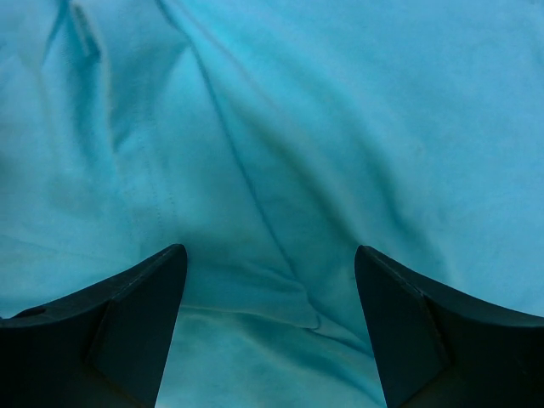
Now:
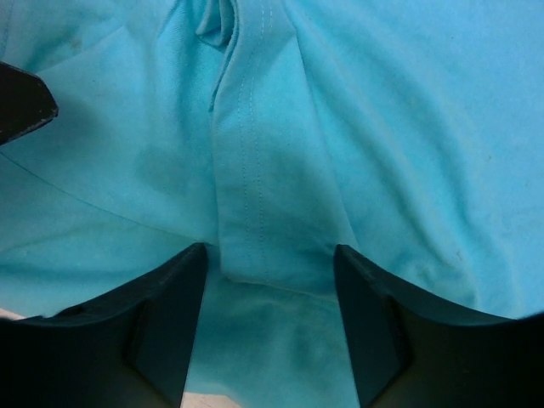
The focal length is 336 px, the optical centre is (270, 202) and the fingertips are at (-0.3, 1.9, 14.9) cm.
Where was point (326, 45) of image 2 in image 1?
[228, 50]
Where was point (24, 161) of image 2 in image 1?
out of view
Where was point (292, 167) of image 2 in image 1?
[203, 181]
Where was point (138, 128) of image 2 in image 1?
[42, 157]
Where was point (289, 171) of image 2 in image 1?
[200, 186]
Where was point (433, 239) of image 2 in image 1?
[361, 241]
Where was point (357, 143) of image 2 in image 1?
[271, 149]
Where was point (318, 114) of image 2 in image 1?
[226, 124]
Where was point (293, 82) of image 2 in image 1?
[193, 95]
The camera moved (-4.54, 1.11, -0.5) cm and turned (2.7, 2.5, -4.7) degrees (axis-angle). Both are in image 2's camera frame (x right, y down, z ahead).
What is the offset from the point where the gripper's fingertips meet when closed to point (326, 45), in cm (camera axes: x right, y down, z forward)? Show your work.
Match in image 1: (228, 50)
Lens distortion: small
With the camera's turn undone = (228, 50) rotated by (-2.7, -2.5, 4.7) degrees = (226, 64)
Parallax in x = 226 - 326 = -100 px
Pixels from centre = 226 - 270 = -44 px
Depth = (focal length * move right - pixels from centre * move ahead) / parallax = (336 * (-4.54) - (-44) * (-0.5)) / (-100) = (-1525.44 - 22) / (-100) = -1547.44 / (-100) = 15.5 cm
Right of the camera = (x - centre x) * depth / focal length = (326 - 270) * 15.5 / 336 = 2.6 cm
Down from the camera = (y - centre y) * depth / focal length = (45 - 202) * 15.5 / 336 = -7.2 cm
From the fingertips = (right, down, depth) - fingertips = (2.6, -7.2, 15.5) - (-0.3, 1.9, 14.9) = (2.9, -9.1, 0.6) cm
Between the fingers? no
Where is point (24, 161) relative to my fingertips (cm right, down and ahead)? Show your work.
Match in image 1: out of view, so can't triangulate
Depth by eye: about 13.9 cm
Right of the camera: about -10.3 cm
Down from the camera: about -1.8 cm
From the fingertips = (right, down, depth) - fingertips = (-10.3, -1.8, 13.9) - (-0.3, 1.9, 14.9) = (-10.0, -3.7, -1.0) cm
Between the fingers? no
